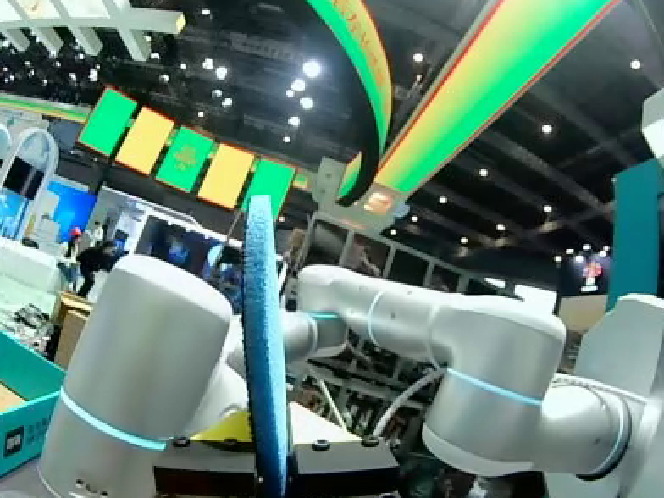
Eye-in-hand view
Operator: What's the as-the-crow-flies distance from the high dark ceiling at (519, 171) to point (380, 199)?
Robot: 2.85 metres
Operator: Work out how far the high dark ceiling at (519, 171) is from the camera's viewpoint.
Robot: 6.02 metres
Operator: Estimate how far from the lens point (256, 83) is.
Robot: 6.10 metres
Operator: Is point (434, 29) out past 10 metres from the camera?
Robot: no
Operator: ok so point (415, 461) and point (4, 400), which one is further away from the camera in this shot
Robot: point (415, 461)
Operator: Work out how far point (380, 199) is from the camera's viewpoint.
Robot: 7.10 metres
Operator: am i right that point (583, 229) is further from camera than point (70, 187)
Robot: yes
